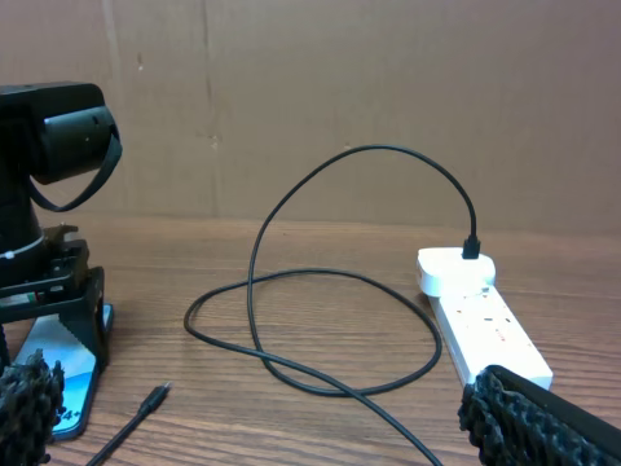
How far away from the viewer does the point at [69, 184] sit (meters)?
0.641
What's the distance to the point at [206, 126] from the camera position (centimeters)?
59.0
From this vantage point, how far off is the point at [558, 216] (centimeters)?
60.7
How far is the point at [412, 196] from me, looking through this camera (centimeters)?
61.0
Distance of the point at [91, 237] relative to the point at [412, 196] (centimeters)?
46.1
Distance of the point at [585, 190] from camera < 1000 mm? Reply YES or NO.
YES
